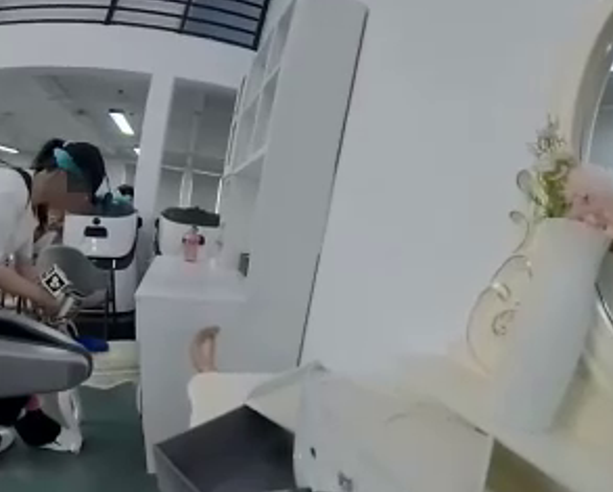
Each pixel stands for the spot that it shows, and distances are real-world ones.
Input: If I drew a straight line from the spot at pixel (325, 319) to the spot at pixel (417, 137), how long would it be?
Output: 23.3 inches
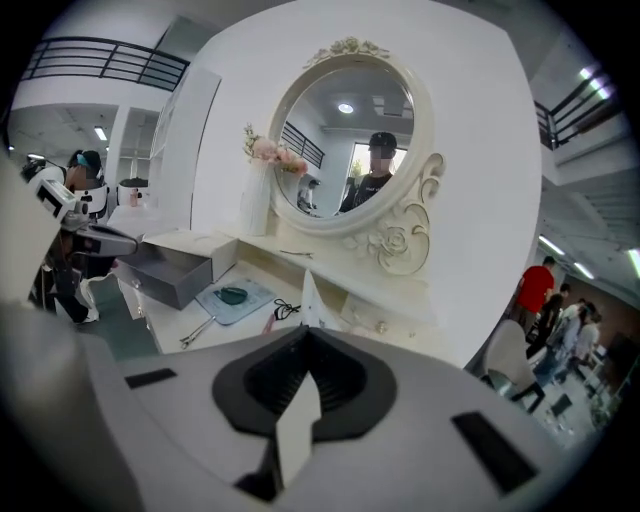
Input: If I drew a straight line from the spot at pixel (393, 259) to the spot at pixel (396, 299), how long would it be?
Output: 4.4 inches
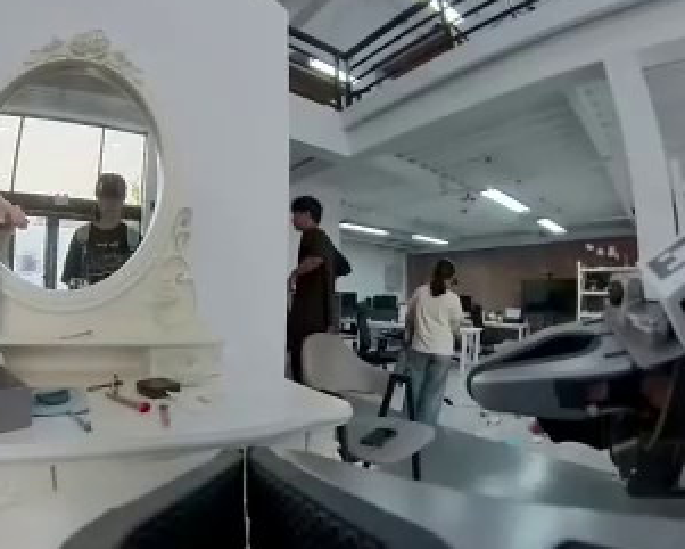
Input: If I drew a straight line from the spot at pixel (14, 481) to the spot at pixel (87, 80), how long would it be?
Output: 35.0 inches
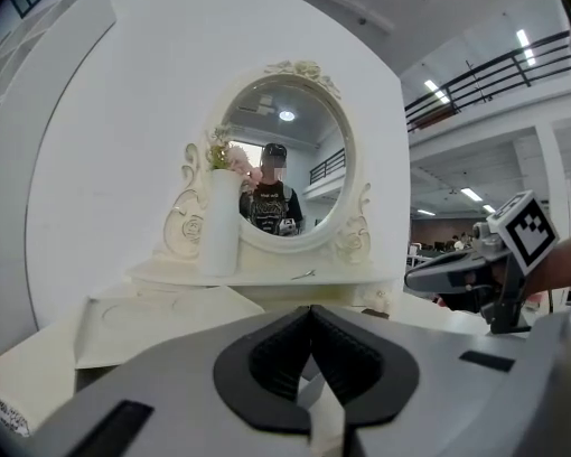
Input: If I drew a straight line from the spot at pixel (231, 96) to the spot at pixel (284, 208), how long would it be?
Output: 15.2 inches
